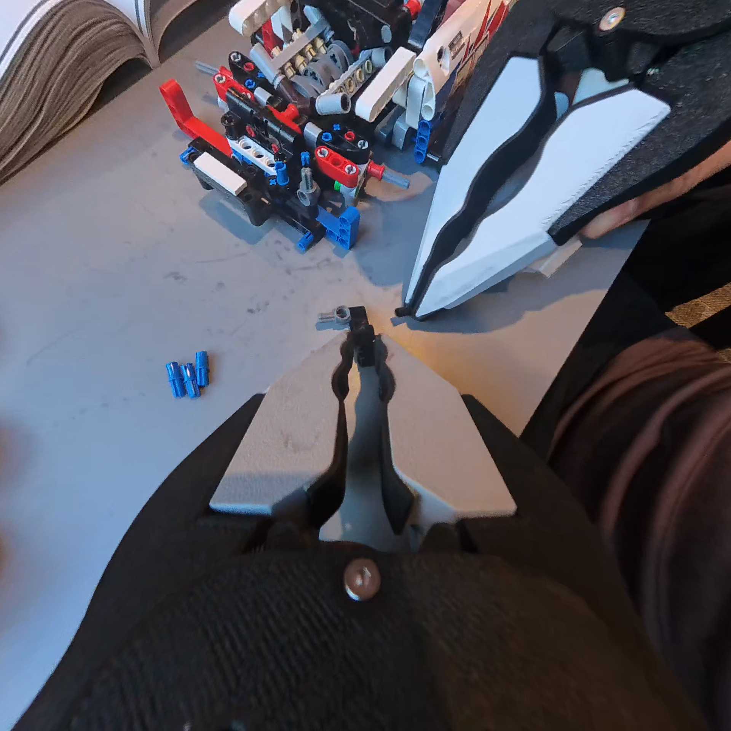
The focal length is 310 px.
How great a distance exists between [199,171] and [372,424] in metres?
0.14

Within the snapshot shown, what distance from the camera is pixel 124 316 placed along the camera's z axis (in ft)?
0.48

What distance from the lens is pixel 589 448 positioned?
0.701 feet

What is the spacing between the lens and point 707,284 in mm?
673

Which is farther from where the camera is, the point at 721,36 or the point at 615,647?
the point at 721,36

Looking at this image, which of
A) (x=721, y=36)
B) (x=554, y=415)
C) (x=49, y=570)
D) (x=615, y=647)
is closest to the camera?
(x=615, y=647)

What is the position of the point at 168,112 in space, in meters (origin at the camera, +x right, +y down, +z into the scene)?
(-0.113, -0.144, 0.175)

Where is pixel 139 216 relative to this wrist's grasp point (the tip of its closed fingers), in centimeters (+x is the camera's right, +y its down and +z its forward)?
(-11.7, -6.3, 0.7)

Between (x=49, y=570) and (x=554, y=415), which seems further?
(x=554, y=415)

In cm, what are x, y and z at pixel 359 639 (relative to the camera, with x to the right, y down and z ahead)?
(-0.1, 3.9, 4.4)

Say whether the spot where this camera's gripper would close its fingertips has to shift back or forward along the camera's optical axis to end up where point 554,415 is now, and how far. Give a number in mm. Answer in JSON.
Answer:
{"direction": "forward", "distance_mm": 90}

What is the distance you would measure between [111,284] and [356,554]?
0.565 feet

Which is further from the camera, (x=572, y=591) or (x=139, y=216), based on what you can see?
(x=139, y=216)

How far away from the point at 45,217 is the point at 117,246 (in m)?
0.04

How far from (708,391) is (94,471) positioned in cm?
33.1

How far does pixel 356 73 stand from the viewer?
5.78 inches

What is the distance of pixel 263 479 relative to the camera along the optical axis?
7.0 cm

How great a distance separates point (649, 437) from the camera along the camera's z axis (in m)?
0.18

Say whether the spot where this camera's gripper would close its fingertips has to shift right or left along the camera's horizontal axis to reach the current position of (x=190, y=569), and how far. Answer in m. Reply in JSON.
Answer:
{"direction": "left", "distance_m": 0.031}

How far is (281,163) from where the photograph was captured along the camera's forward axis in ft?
0.45

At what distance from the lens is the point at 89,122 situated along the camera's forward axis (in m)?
0.17

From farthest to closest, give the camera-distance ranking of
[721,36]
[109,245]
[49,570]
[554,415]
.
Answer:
1. [554,415]
2. [109,245]
3. [49,570]
4. [721,36]

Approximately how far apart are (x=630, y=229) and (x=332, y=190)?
18.3cm

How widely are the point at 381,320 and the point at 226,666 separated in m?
0.14

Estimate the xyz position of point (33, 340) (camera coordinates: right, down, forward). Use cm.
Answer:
(-15.2, -1.2, 14.1)

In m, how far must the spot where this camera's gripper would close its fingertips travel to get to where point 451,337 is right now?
0.05

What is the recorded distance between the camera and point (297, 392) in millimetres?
96
